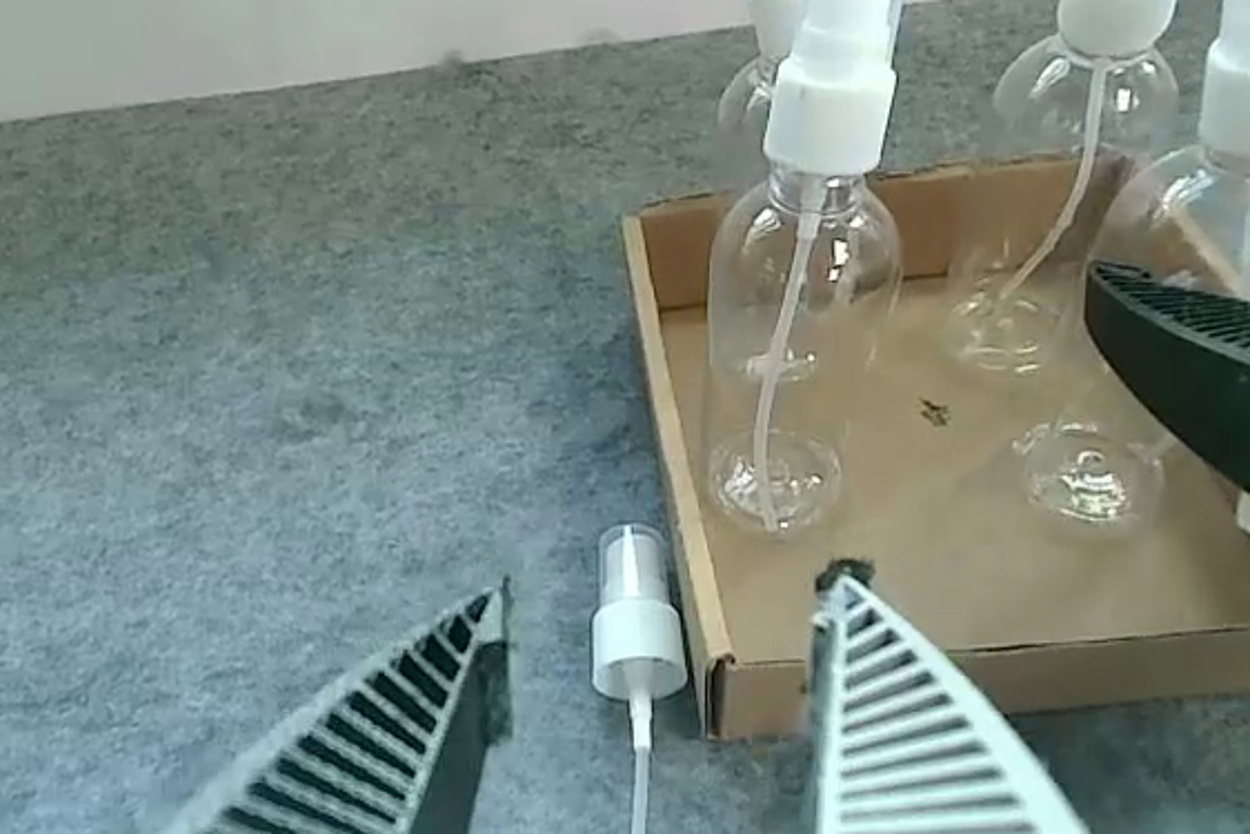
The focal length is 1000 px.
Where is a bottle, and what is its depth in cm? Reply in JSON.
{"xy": [808, 267], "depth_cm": 21.4}
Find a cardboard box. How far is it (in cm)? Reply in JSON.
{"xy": [1059, 617], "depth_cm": 24.8}
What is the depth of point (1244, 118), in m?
0.179
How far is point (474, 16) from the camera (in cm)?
42.9
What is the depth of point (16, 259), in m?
0.390
